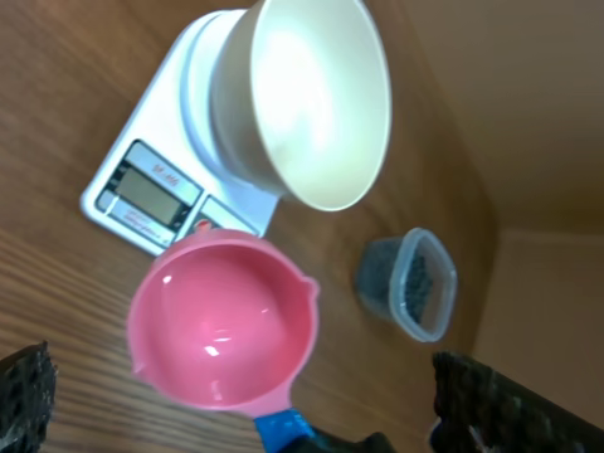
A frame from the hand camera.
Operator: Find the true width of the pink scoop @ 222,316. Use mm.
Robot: roughly 75mm
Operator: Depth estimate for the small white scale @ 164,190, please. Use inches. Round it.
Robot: roughly 12in
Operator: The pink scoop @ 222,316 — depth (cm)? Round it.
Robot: roughly 18cm
